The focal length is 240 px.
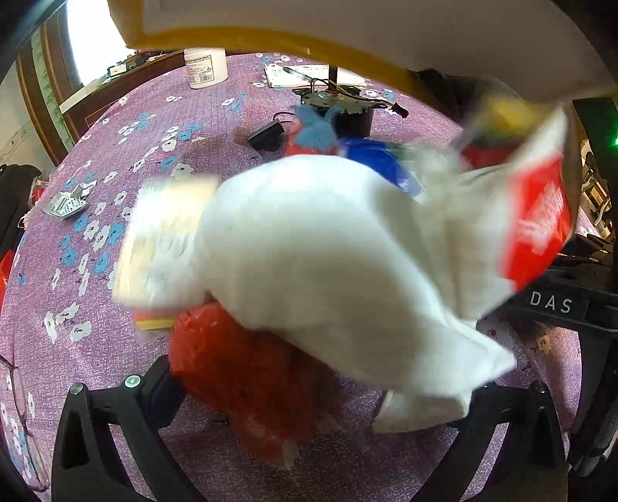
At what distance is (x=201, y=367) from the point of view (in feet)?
0.22

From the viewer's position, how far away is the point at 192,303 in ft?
0.25

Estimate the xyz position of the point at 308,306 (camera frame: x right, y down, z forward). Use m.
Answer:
(0.000, 0.012, 0.059)

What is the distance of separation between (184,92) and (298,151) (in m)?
0.44

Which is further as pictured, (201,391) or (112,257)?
(112,257)

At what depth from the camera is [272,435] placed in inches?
2.83

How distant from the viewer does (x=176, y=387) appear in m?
0.07

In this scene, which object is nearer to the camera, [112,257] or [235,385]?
[235,385]

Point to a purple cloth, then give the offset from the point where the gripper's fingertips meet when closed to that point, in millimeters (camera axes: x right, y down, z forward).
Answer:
(201,116), offset (-147, -233, 129)

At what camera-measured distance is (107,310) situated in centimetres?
11.3

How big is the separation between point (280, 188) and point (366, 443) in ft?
0.35

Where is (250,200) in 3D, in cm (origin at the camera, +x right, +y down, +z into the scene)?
(-1.6, -1.6, 6.1)

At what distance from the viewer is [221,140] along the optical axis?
0.21 meters

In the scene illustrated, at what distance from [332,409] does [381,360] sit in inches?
2.03

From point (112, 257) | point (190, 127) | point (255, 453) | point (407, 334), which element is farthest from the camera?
point (190, 127)

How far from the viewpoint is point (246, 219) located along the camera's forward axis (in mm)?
61

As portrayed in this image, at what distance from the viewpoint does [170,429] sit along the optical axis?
7.8cm

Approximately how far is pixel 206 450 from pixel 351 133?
21.0 cm
